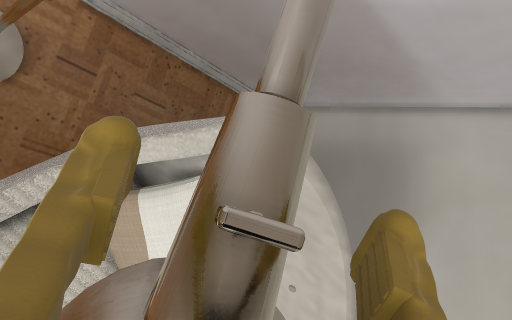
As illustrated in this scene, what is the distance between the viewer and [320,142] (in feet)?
5.64

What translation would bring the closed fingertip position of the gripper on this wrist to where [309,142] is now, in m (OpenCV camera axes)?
(0.020, -0.020, 0.003)

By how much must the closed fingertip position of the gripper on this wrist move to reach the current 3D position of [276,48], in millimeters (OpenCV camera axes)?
(8, -54, 8)

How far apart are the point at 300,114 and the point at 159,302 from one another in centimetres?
7.6

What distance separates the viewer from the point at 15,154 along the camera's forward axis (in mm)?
1320

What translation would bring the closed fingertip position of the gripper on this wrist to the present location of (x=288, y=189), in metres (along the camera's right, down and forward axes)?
(0.012, -0.005, -0.006)

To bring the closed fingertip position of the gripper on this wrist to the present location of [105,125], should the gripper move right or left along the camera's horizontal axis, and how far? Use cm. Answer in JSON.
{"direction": "left", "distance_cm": 4.3}

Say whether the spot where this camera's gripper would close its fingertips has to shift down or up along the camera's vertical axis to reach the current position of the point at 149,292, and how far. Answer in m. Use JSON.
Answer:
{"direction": "down", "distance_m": 0.034}

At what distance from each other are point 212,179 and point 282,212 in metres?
0.03

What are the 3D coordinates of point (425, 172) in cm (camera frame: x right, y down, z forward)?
(57.9, 4.3, 134.9)

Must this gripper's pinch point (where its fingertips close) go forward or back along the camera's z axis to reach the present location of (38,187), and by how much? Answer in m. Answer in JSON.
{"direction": "forward", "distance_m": 0.688}

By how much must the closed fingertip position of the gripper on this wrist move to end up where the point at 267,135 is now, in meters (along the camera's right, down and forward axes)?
(0.005, -0.022, -0.007)

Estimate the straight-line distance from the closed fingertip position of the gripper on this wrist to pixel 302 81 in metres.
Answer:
0.05

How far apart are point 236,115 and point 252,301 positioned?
0.198 feet

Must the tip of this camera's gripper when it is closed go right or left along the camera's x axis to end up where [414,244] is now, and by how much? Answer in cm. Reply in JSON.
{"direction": "right", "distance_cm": 5.1}

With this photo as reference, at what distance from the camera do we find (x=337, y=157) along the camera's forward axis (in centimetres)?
162.9

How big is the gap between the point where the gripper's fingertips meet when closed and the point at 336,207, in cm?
75.9

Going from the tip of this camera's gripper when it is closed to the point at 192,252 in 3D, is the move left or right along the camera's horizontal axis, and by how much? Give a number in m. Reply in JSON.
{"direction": "left", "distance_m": 0.019}

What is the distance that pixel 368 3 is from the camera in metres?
0.94

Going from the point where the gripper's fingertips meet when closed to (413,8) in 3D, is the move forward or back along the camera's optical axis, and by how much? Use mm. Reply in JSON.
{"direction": "forward", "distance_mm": 768}
